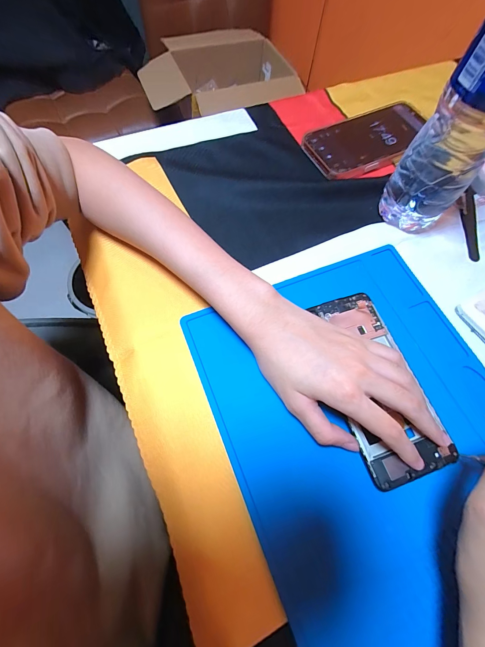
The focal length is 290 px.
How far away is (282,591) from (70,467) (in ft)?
0.761

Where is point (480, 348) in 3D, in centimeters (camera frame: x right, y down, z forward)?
(21.7, 2.3, 26.4)

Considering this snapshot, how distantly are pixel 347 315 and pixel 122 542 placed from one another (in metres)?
0.337

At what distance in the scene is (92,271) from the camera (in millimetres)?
288

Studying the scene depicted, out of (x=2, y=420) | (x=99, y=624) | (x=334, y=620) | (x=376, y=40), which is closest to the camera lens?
(x=334, y=620)

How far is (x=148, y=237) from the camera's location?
0.785 feet

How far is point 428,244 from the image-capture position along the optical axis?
0.307m

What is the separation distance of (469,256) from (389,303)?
0.113m

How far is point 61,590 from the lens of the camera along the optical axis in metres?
0.250

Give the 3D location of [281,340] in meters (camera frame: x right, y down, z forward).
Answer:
(0.029, 0.012, 0.215)

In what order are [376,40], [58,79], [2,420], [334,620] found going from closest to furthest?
[334,620] → [2,420] → [58,79] → [376,40]

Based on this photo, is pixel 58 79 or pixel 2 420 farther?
pixel 58 79

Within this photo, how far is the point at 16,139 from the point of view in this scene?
21.0 cm

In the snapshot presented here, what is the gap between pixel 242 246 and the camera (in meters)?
0.290

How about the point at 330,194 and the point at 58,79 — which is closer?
the point at 330,194

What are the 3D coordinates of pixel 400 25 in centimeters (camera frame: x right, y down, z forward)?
(57.8, -109.1, 105.6)

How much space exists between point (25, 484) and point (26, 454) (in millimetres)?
24

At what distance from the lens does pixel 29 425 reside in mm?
259

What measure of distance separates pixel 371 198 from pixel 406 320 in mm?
145

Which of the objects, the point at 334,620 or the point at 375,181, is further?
the point at 375,181

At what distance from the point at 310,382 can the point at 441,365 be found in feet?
0.446

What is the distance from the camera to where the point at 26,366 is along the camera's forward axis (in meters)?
0.246

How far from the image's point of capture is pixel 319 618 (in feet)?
0.593
